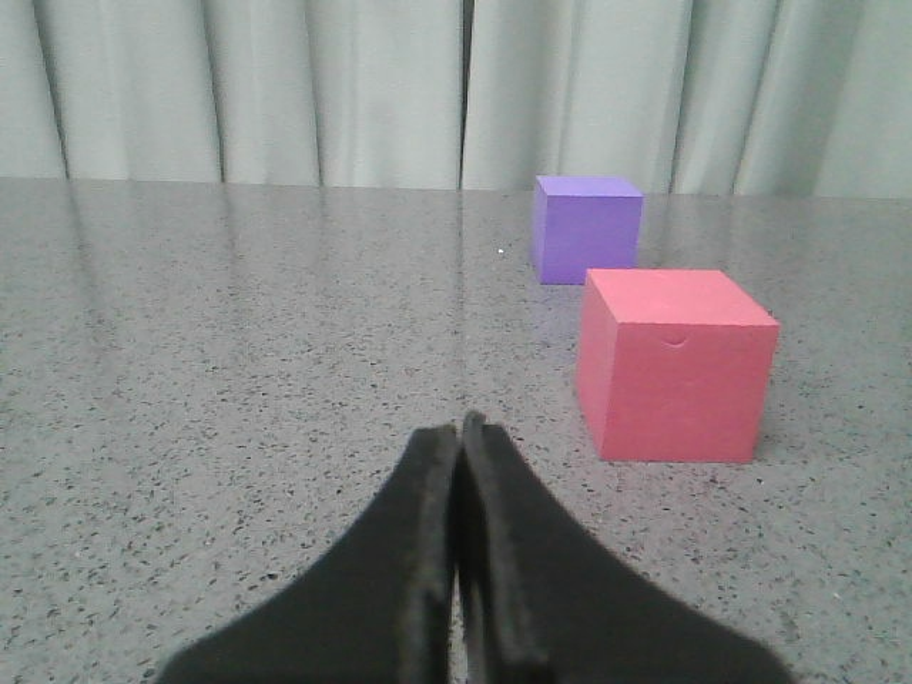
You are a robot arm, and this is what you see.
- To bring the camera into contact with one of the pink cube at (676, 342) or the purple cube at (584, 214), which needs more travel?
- the purple cube
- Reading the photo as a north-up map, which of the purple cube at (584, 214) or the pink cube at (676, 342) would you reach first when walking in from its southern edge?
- the pink cube
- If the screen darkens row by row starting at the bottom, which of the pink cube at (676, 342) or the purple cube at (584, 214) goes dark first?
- the pink cube
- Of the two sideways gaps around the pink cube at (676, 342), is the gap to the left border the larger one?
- yes
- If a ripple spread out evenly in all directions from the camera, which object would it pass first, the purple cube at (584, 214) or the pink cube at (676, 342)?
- the pink cube
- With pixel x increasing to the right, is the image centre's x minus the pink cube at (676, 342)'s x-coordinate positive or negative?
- negative
